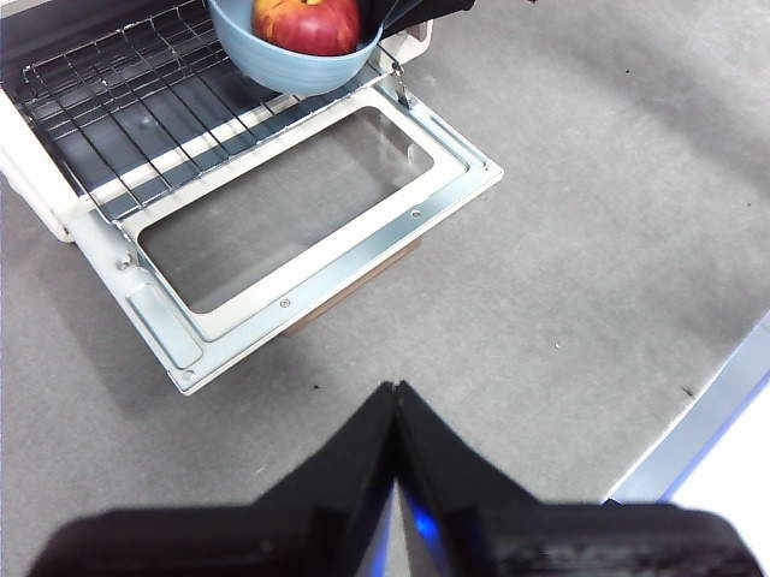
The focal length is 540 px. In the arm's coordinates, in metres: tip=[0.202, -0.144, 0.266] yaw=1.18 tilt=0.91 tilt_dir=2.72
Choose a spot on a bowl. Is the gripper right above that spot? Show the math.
Bowl: at (295, 66)
Going straight down, the gripper lands at: (377, 553)
Error right in the image ~ -0.061 m
Error up in the image ~ 0.274 m
Image right, in the arm's axes = (cos(yaw), sin(yaw)) = (cos(1.18), sin(1.18)) = (0.381, 0.925)
Image up, in the arm's axes = (-sin(yaw), cos(yaw)) = (-0.925, 0.381)
Move = error right * image right + error up * image up = -0.061 * (0.381, 0.925) + 0.274 * (-0.925, 0.381) = (-0.277, 0.048) m
Target = tip + move = (0.202, -0.144) + (-0.277, 0.048) = (-0.075, -0.096) m
Length of the move = sqrt((-0.277)**2 + 0.048**2) = 0.281 m
Lined up (within 0.02 m)? 0.281 >= 0.02, so no
